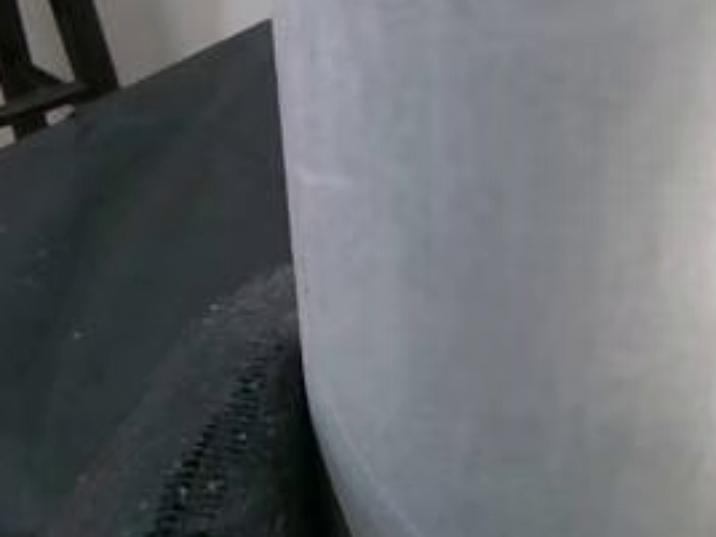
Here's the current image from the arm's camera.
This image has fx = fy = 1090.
### Hey, which is nearer the camera, point (x=166, y=134) or the upright white leg @ (x=586, y=134)? Reply in plain English.
I'd say the upright white leg @ (x=586, y=134).

### Find the depth of point (x=442, y=479). Reply in plain English.
About 64 millimetres.

### how far is point (x=372, y=530) from the upright white leg @ (x=586, y=134) in real life
Reply in plain English.
Somewhere around 31 millimetres.

